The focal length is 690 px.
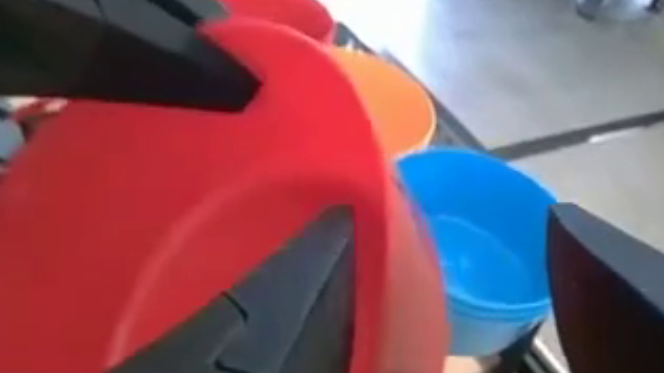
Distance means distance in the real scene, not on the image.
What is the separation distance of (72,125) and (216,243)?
4.8 cm

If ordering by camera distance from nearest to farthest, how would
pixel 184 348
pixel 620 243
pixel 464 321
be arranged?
pixel 184 348
pixel 620 243
pixel 464 321

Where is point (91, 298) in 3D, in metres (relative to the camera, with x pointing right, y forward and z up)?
(-0.059, 0.182, -0.027)

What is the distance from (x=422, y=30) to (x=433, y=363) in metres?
2.828

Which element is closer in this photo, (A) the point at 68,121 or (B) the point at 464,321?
(A) the point at 68,121

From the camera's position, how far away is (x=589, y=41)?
3.087 m

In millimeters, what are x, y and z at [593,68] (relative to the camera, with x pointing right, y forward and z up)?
(1146, 2878, 515)

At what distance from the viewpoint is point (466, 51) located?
9.068 feet

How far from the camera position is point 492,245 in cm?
41.8

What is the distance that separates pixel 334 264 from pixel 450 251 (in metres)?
0.341

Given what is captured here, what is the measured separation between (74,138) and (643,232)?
2171 millimetres

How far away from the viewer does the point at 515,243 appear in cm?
40.8

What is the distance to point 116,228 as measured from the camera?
183 millimetres

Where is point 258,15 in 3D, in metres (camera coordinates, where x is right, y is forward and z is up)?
(-0.058, 0.552, 0.138)

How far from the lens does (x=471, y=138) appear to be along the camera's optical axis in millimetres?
2292

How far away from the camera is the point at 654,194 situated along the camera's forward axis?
2245 millimetres

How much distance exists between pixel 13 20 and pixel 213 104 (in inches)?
1.69

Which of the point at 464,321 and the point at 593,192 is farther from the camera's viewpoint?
the point at 593,192

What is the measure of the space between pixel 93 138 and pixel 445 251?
0.272 metres

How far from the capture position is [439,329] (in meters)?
0.127

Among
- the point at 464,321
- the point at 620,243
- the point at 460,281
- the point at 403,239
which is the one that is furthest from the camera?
the point at 460,281

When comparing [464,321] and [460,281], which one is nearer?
[464,321]

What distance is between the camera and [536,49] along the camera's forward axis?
2.915 m
